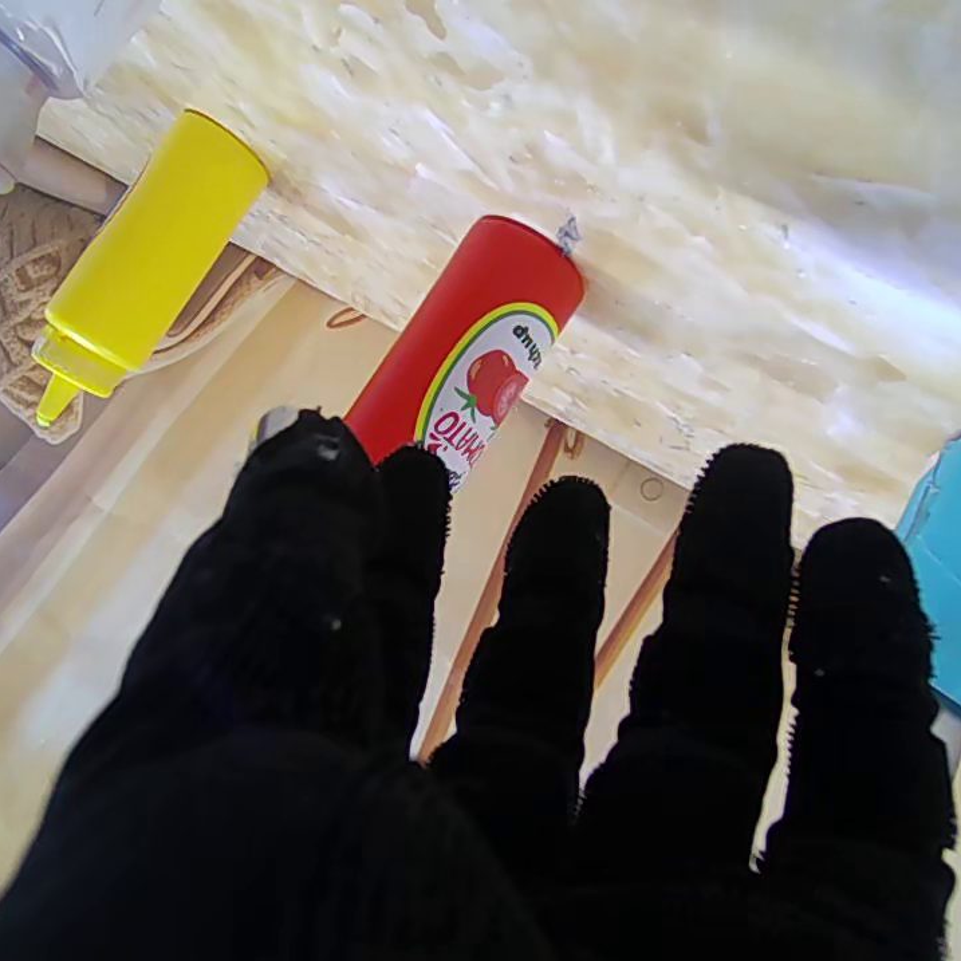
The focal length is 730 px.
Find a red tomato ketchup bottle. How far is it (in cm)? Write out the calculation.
Location: (444, 390)
Edges: (413, 317), (523, 391)
Size in the image = √((523 − 413)² + (391 − 317)²) = 133 px
True size ≈ 4.4 cm
Depth = focal length × true size / size in the image = 730 × 4.4 / 133 = 24.2 cm
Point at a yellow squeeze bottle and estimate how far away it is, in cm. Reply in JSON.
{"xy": [122, 296], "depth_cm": 32.2}
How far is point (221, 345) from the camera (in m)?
0.53
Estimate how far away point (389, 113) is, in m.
0.22
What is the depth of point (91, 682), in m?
0.47
